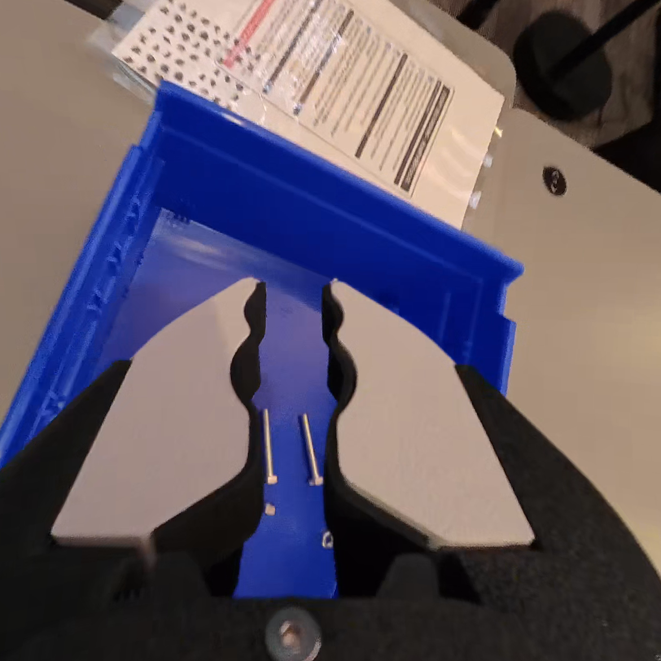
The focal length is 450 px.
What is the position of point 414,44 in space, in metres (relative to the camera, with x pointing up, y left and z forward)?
(0.252, -0.072, 0.401)

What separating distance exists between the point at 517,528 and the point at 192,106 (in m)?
0.20

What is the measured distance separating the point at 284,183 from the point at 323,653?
8.69 inches

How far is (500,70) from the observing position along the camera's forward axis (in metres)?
0.44

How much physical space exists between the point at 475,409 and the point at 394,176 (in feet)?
1.04

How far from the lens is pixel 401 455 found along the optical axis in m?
0.08

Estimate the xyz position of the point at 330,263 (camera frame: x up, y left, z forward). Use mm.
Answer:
(45, 1, 308)

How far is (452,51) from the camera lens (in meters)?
0.42

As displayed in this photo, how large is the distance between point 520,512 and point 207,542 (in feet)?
0.15

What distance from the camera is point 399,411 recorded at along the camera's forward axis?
84 mm

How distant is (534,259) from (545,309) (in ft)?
0.17

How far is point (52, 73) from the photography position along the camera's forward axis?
26.6cm

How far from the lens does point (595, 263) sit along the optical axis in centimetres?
51.0

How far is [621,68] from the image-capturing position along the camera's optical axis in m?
1.84

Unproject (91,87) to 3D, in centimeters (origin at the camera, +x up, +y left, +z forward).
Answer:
(15.5, 15.3, 27.5)

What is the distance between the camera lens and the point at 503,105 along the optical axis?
43.8 centimetres

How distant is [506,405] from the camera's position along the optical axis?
0.287 ft
